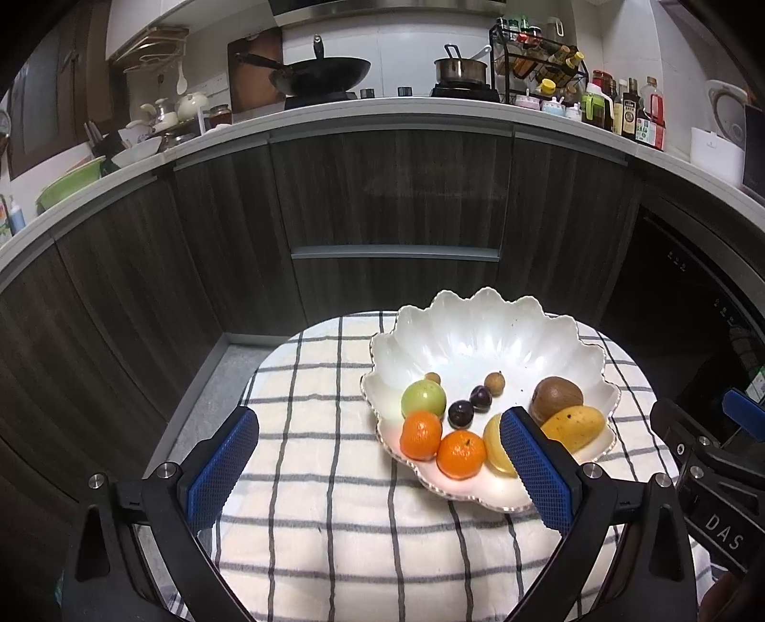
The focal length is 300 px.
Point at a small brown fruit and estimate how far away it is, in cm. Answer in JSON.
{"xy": [495, 381], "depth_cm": 31.9}
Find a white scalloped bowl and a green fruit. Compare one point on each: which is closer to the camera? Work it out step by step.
White scalloped bowl: at (460, 339), depth ≈ 38.6 cm
Green fruit: at (423, 394), depth ≈ 28.6 cm
Depths: 28.6 < 38.6
Closer to the camera: green fruit
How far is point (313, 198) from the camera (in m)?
0.699
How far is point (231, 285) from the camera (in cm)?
90.5
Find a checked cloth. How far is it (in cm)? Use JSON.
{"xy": [325, 530], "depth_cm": 22.6}
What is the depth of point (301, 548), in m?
0.210
